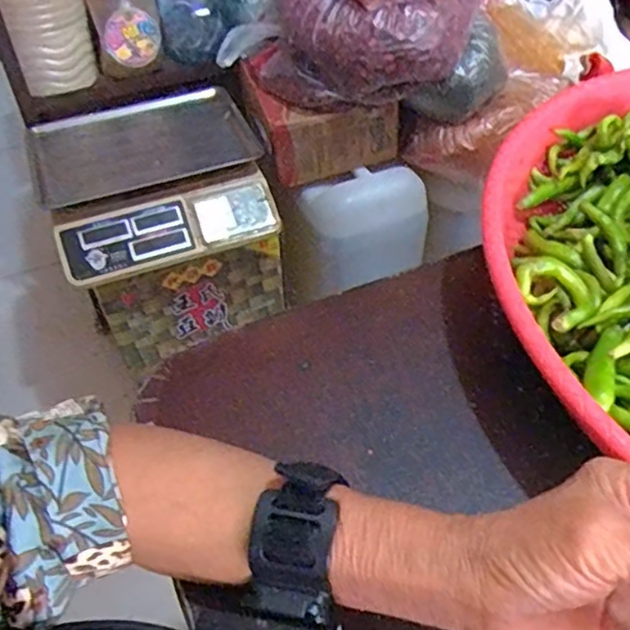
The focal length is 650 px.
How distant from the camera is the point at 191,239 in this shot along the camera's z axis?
0.946 m

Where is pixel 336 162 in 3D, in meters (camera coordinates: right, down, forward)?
(0.036, -0.254, 1.078)

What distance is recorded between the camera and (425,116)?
1.059 metres

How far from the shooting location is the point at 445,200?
1.106 metres

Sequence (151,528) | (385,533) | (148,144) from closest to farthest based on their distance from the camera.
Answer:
(385,533) → (151,528) → (148,144)

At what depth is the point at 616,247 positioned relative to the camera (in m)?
0.431

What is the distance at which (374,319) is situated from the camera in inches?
17.62

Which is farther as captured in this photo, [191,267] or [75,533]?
[191,267]

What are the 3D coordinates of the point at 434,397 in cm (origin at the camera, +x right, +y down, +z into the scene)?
(7.5, 5.1, 40.3)

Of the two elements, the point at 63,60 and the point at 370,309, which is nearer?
the point at 370,309

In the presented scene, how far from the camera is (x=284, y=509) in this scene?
0.277 meters

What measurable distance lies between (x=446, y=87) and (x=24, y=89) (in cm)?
70.9

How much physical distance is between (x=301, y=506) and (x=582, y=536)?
113 mm

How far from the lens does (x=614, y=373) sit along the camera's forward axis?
0.345m

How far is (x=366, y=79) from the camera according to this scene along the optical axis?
3.097 feet

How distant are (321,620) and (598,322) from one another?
0.744 feet

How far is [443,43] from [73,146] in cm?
59.3

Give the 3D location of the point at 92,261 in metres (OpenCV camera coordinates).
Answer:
(-0.311, -0.075, 0.902)

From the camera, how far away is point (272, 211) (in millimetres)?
980

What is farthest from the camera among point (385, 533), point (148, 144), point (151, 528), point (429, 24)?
point (148, 144)

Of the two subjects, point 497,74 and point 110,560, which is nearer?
point 110,560

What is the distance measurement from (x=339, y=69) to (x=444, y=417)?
2.303ft

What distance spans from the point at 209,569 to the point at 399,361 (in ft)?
0.609
